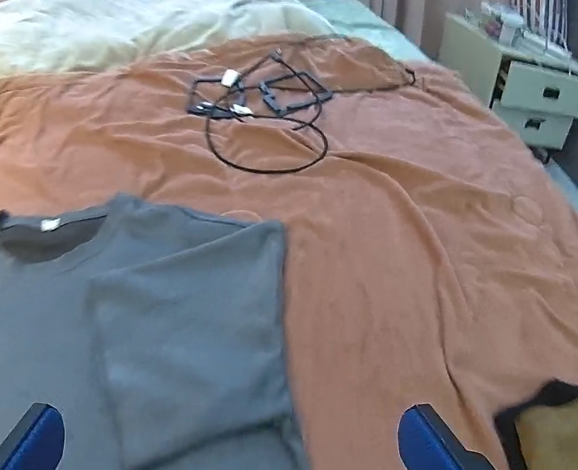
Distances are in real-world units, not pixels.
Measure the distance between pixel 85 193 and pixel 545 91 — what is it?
4.115 ft

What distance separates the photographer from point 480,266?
1.258 ft

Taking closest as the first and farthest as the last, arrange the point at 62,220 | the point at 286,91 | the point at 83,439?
the point at 83,439, the point at 62,220, the point at 286,91

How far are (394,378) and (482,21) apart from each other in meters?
1.251

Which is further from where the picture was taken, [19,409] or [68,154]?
[68,154]

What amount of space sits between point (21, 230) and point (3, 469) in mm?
441

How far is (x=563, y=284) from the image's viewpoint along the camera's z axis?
363 millimetres

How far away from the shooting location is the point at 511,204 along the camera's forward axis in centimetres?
44.6

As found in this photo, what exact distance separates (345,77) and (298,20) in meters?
0.203

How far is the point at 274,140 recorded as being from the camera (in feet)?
1.800

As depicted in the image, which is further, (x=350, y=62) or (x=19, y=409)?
(x=350, y=62)

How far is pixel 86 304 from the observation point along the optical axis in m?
0.354

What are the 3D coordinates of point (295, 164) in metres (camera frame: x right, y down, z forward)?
(0.009, -0.085, 0.513)

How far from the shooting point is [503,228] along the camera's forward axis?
41.8cm

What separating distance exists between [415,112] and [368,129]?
109 millimetres

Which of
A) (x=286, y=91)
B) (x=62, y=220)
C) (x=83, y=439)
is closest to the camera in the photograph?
(x=83, y=439)

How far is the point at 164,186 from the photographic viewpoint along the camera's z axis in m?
0.491

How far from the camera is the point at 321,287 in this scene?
1.229ft

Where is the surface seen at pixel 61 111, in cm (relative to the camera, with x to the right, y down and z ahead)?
(-37.8, -22.4, 64.1)

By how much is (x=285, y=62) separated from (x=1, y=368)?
617mm

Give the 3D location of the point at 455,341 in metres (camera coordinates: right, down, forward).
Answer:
(0.138, 0.081, 0.324)

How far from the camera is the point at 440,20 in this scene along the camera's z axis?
1250 mm

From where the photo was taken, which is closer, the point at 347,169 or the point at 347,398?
the point at 347,398
